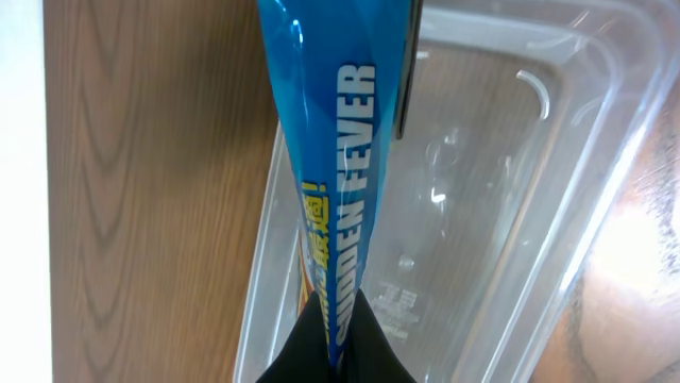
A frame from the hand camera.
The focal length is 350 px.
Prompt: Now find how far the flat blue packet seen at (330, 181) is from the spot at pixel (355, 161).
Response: 0.6 cm

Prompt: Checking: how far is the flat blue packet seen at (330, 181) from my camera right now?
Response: 6.3 cm

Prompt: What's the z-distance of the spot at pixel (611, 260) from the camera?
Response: 19.9 cm

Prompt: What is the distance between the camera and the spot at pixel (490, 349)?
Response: 23.7 cm

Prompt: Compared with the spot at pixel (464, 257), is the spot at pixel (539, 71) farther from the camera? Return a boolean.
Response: false

